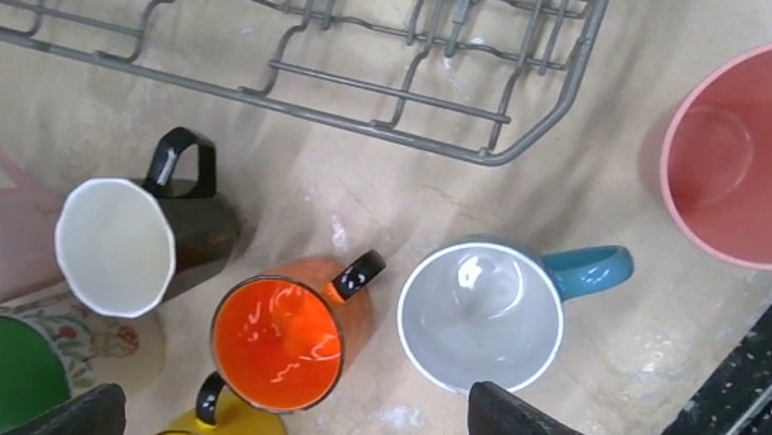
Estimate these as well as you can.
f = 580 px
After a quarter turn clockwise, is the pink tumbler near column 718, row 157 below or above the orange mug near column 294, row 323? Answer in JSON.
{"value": "below"}
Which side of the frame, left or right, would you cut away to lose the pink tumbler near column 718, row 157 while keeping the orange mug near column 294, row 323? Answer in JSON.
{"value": "right"}
